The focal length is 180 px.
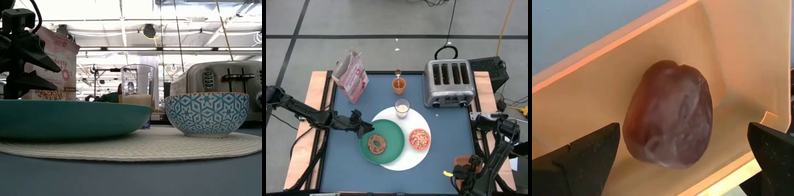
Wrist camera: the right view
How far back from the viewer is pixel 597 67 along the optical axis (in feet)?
0.50

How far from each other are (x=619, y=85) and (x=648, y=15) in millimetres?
67

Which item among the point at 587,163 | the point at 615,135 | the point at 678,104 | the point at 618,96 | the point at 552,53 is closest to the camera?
the point at 587,163

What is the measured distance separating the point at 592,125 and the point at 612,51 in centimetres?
7.9

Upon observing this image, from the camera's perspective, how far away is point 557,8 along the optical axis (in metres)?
0.13

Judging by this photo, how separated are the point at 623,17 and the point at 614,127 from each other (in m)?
0.10

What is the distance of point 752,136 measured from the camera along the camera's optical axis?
3.95 inches

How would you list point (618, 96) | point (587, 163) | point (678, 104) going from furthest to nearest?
point (618, 96), point (678, 104), point (587, 163)

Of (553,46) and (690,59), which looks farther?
(690,59)

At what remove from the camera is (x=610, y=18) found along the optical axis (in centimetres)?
14.6

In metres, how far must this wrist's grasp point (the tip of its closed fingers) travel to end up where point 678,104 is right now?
0.02

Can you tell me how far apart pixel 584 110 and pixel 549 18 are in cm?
8.0

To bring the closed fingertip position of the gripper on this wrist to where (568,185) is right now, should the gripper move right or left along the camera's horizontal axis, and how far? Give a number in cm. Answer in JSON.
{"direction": "left", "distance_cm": 4.6}

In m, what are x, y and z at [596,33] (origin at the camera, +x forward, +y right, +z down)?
(0.148, -0.056, -0.054)

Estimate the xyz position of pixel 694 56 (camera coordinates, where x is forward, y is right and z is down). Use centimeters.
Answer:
(17.5, 3.1, -4.1)

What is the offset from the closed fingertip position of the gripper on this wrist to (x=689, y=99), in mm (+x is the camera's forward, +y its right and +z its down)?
(16, 6, -17)

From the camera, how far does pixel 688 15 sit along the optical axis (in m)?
0.15

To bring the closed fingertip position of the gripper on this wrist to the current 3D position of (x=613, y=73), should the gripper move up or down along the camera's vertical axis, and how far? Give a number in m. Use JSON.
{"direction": "up", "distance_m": 0.041}

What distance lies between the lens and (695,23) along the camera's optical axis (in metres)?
0.16

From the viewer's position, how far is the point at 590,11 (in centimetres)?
13.9

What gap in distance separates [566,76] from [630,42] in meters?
0.06

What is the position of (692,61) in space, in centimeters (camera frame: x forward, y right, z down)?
(17.7, 3.0, -3.7)

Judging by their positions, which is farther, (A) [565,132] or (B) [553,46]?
(A) [565,132]

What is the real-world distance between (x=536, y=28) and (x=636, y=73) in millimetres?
84

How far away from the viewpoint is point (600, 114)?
6.88 inches

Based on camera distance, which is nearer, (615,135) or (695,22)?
(615,135)

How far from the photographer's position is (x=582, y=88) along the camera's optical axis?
0.16 metres
